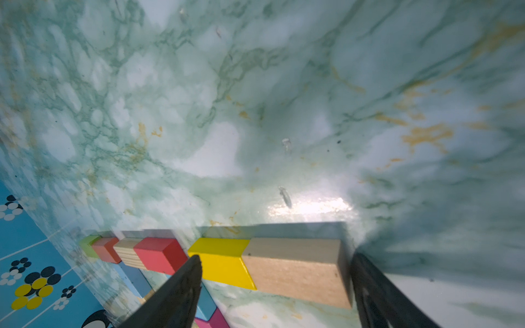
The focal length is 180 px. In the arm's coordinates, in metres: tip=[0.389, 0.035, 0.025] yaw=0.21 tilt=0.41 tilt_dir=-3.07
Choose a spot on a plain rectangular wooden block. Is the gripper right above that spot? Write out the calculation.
Plain rectangular wooden block: at (299, 269)
Where the gripper would land: (277, 257)
Offset right in the picture: about 0.013 m
Offset up in the picture: about -0.001 m
Picture right, in the arm's axes = (cos(yaw), sin(yaw)) = (cos(0.21), sin(0.21)) = (0.978, 0.208)
Picture up, in the arm's axes = (-sin(yaw), cos(yaw)) = (-0.208, 0.978)
Move = offset right * picture right + offset up * picture up = 0.013 * (0.978, 0.208) + (-0.001) * (-0.208, 0.978) = (0.013, 0.002) m
Goal = tip + move = (0.389, 0.035) + (0.013, 0.002) = (0.402, 0.037) m
Length of the move = sqrt(0.013^2 + 0.002^2) = 0.013 m
Lined up (within 0.02 m)? 0.013 < 0.02, so yes
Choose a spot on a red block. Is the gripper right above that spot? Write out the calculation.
Red block: at (163, 256)
Where the gripper would land: (277, 257)
Offset right in the picture: about -0.112 m
Offset up in the picture: about -0.055 m
Picture right, in the arm's axes = (cos(yaw), sin(yaw)) = (cos(0.21), sin(0.21)) = (0.978, 0.208)
Picture up, in the arm's axes = (-sin(yaw), cos(yaw)) = (-0.208, 0.978)
Move = offset right * picture right + offset up * picture up = -0.112 * (0.978, 0.208) + (-0.055) * (-0.208, 0.978) = (-0.098, -0.077) m
Goal = tip + move = (0.389, 0.035) + (-0.098, -0.077) = (0.291, -0.042) m
Length of the move = sqrt((-0.098)^2 + (-0.077)^2) = 0.125 m
Lined up (within 0.02 m)? 0.125 >= 0.02, so no
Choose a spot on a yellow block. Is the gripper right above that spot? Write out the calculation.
Yellow block: at (219, 252)
Where the gripper would land: (277, 257)
Offset right in the picture: about -0.043 m
Offset up in the picture: about -0.018 m (measured in the arm's xy plane; from this camera angle, the point appears above the landing spot)
Picture right, in the arm's axes = (cos(yaw), sin(yaw)) = (cos(0.21), sin(0.21)) = (0.978, 0.208)
Picture up, in the arm's axes = (-sin(yaw), cos(yaw)) = (-0.208, 0.978)
Move = offset right * picture right + offset up * picture up = -0.043 * (0.978, 0.208) + (-0.018) * (-0.208, 0.978) = (-0.038, -0.027) m
Goal = tip + move = (0.389, 0.035) + (-0.038, -0.027) = (0.351, 0.008) m
Length of the move = sqrt((-0.038)^2 + (-0.027)^2) = 0.047 m
Lined up (within 0.02 m)? 0.047 >= 0.02, so no
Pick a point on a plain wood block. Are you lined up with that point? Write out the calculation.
Plain wood block: at (123, 247)
Where the gripper would land: (277, 257)
Offset right in the picture: about -0.188 m
Offset up in the picture: about -0.081 m (measured in the arm's xy plane; from this camera angle, the point appears above the landing spot)
Picture right, in the arm's axes = (cos(yaw), sin(yaw)) = (cos(0.21), sin(0.21)) = (0.978, 0.208)
Picture up, in the arm's axes = (-sin(yaw), cos(yaw)) = (-0.208, 0.978)
Move = offset right * picture right + offset up * picture up = -0.188 * (0.978, 0.208) + (-0.081) * (-0.208, 0.978) = (-0.167, -0.118) m
Goal = tip + move = (0.389, 0.035) + (-0.167, -0.118) = (0.222, -0.083) m
Length of the move = sqrt((-0.167)^2 + (-0.118)^2) = 0.204 m
Lined up (within 0.02 m)? 0.204 >= 0.02, so no
